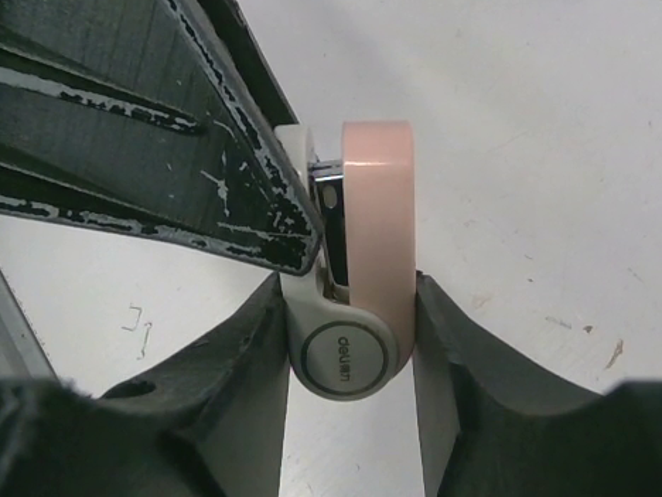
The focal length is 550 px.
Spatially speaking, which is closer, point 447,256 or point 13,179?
point 13,179

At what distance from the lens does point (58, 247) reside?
34.1 cm

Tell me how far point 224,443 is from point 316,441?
8.51 inches

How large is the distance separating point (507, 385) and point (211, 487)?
0.041 metres

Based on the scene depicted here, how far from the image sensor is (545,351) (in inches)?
10.41

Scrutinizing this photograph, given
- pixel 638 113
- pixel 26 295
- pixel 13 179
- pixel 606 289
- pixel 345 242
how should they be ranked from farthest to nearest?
1. pixel 26 295
2. pixel 638 113
3. pixel 606 289
4. pixel 345 242
5. pixel 13 179

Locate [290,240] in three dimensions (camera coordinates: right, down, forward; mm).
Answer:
(-8, -2, 109)

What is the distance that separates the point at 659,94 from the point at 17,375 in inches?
15.50

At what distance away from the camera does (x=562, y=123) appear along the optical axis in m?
0.295

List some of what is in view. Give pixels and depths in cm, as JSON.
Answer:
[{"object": "round white cap", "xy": [343, 350], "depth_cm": 13.1}, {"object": "stapler", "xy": [371, 231], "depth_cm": 12.1}]

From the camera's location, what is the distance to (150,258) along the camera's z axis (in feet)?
1.066

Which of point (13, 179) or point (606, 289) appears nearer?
point (13, 179)

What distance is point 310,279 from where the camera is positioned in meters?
0.124

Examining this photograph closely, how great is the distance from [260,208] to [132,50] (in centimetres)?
3.5

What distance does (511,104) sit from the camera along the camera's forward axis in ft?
0.999

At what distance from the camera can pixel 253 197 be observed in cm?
10.5

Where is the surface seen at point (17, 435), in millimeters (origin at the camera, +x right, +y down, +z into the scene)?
(-19, 11, 35)

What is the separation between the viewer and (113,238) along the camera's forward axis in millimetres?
334
